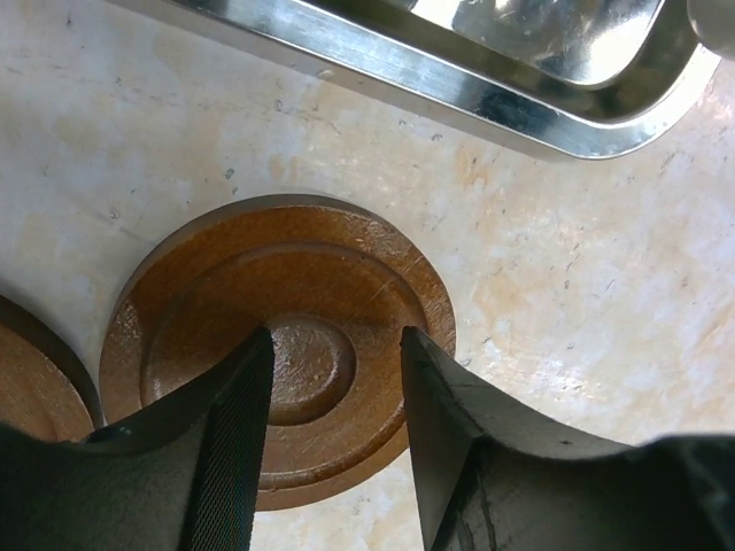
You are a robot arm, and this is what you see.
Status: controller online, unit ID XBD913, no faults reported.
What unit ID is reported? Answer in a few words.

XBD913

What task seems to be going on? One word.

Grasping

What's the distance from my viewpoint to the flat round reddish-brown wooden coaster at (300,258) in metres? Format: JSON

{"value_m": 0.14}

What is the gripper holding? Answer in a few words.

Nothing yet

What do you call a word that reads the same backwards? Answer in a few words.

A palindrome

What's the range from the camera to the rectangular steel tray at (485,105) in metres? Format: JSON

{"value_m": 0.14}

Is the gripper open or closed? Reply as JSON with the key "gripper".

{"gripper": "open"}

